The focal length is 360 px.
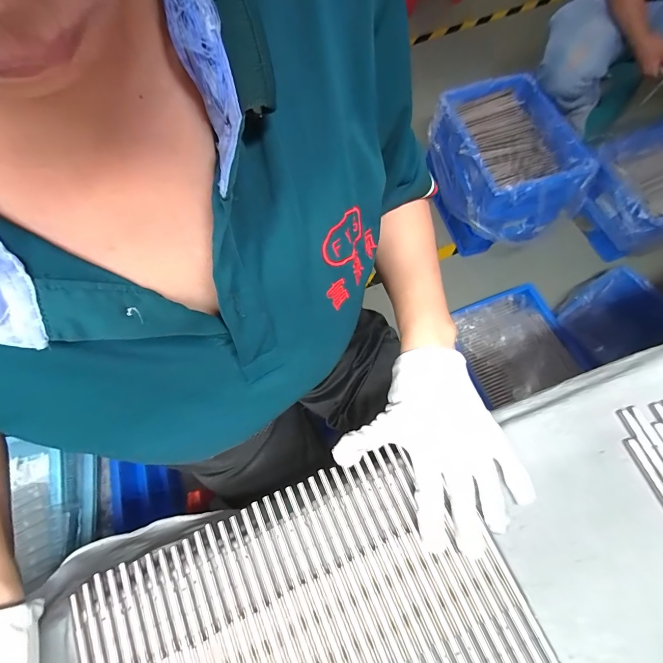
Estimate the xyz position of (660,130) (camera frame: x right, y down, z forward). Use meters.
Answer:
(1.012, -0.620, 1.105)

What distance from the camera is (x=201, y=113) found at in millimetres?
162

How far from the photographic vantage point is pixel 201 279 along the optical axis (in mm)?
194

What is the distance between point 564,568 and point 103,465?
2.634 feet

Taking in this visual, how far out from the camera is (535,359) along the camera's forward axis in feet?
3.254

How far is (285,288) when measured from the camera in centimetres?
22.0

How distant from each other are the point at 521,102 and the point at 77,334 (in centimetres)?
126.9

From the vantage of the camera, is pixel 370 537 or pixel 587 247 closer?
pixel 370 537

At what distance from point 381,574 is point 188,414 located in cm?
19.4

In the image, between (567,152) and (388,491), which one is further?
(567,152)

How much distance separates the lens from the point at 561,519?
0.292 metres

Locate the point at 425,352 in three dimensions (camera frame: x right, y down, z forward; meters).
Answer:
(0.084, 0.019, 0.318)

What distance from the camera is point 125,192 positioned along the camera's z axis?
6.18 inches

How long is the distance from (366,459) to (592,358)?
36.52 inches

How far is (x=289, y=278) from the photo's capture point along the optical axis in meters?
0.219

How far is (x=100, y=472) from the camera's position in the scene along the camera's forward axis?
2.383ft

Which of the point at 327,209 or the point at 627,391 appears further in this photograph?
the point at 627,391

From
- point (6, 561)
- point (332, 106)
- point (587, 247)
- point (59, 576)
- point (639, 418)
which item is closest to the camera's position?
point (332, 106)

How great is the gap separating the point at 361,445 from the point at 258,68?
26.9 centimetres

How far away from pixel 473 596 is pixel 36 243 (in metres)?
0.353

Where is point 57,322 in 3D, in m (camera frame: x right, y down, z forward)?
(-0.117, -0.004, 0.154)

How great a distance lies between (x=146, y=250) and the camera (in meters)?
0.172

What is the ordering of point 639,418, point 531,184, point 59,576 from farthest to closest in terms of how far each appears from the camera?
point 531,184 > point 59,576 > point 639,418
